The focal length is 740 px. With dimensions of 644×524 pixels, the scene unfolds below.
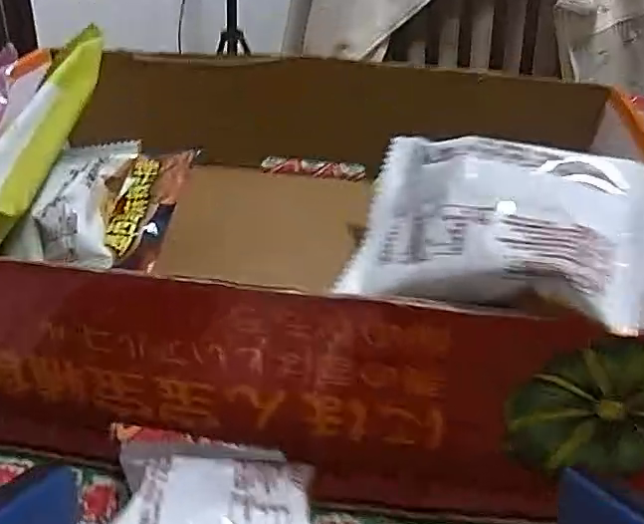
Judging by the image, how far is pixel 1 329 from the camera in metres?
0.217

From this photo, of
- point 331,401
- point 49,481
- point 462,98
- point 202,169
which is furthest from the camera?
point 202,169

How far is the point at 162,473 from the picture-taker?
0.632ft

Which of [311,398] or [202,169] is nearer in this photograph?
[311,398]

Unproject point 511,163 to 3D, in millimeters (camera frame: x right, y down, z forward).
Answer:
(53, -28, 201)

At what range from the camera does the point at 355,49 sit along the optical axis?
1055mm

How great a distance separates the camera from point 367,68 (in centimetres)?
38.2

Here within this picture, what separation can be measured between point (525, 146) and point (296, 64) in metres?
0.209

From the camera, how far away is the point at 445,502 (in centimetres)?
21.6

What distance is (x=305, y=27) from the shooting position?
44.56 inches

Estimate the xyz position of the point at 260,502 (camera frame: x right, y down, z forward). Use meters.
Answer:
(-0.016, 0.063, 0.186)

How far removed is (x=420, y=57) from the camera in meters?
1.125

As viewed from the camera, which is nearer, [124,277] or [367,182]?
[124,277]

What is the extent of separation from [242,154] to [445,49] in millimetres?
785

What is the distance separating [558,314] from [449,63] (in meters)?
0.999

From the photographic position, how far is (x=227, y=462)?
21.0 centimetres

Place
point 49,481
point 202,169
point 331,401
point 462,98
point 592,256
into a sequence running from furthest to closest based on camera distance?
point 202,169
point 462,98
point 331,401
point 592,256
point 49,481

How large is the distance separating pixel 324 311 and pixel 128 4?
1474 millimetres

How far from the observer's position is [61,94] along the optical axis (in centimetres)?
27.6

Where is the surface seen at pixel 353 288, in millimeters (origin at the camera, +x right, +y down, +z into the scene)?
(9, 7, 200)

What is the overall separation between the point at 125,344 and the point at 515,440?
0.117 metres

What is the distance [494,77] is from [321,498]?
0.246 m
